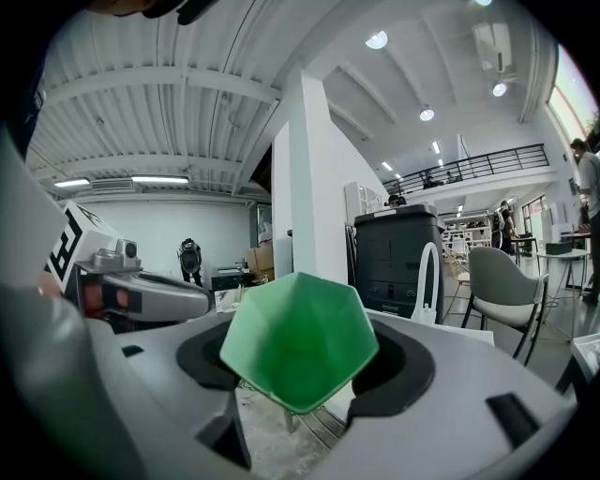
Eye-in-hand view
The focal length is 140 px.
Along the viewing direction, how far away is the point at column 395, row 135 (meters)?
4.309 m
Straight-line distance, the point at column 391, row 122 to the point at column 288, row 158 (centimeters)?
545.4 cm
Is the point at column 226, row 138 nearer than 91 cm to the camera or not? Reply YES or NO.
NO
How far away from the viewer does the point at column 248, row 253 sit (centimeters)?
176.1 cm
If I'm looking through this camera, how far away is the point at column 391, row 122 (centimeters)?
395.2 cm
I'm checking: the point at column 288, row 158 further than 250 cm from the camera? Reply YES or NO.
NO
